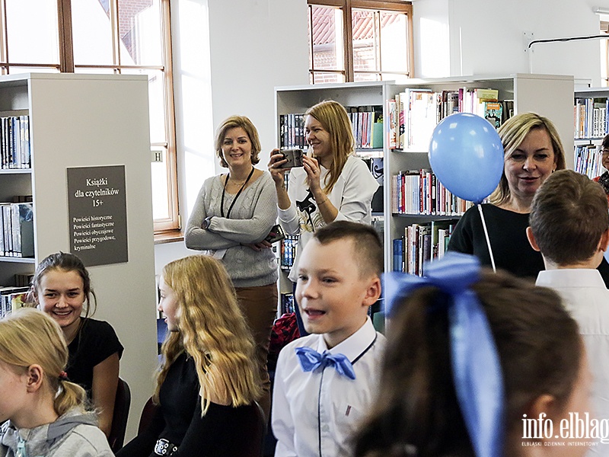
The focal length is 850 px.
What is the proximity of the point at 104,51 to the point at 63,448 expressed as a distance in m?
5.54

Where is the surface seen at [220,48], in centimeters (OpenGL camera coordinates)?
(-75, 160, -752)

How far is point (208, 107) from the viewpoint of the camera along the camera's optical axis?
7.48 metres

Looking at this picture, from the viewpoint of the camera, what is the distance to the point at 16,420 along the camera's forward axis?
2211 mm

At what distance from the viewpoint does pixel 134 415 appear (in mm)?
4074

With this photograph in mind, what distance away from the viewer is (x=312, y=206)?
12.6ft

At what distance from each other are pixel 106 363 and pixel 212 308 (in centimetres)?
72

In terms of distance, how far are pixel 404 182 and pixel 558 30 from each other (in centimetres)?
675

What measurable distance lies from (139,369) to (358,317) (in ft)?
8.11

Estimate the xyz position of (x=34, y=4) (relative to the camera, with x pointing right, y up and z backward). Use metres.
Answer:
(-2.15, 1.78, -6.75)

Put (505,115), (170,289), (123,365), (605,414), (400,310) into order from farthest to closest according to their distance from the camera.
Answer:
(505,115) → (123,365) → (170,289) → (605,414) → (400,310)

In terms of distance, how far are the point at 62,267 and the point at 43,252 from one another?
700 mm

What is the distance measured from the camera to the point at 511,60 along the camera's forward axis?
34.1ft

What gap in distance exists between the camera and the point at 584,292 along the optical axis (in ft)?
5.27

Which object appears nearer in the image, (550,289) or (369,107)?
(550,289)

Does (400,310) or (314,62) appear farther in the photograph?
(314,62)

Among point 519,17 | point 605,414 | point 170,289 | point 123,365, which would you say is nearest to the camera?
point 605,414

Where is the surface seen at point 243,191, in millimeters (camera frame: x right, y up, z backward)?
(-296, 178, -4096)

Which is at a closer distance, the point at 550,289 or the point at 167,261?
the point at 550,289

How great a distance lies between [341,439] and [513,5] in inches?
377

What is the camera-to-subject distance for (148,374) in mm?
4117

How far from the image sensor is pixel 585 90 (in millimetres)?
8719

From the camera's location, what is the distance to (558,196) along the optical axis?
170 cm
